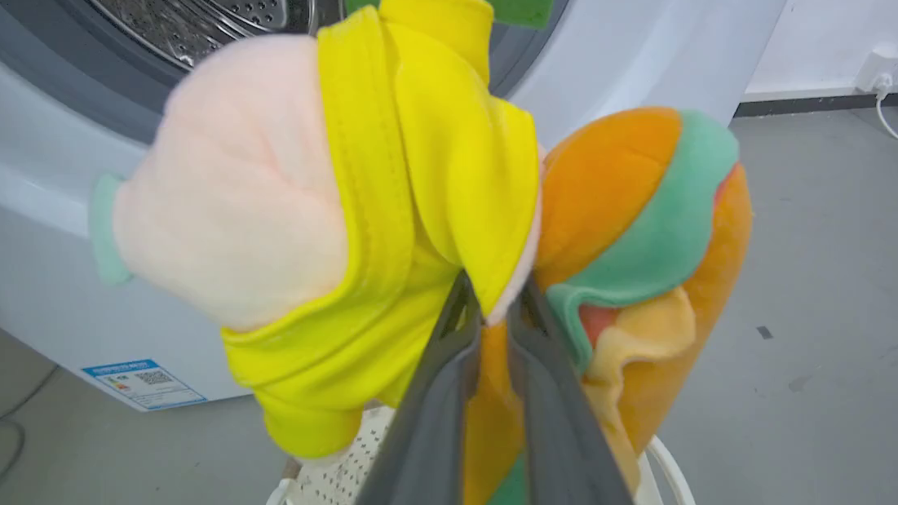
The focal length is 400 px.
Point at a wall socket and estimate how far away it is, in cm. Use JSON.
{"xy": [886, 61], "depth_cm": 90.4}
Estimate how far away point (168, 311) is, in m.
0.332
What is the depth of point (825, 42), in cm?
86.9
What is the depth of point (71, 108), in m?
0.220
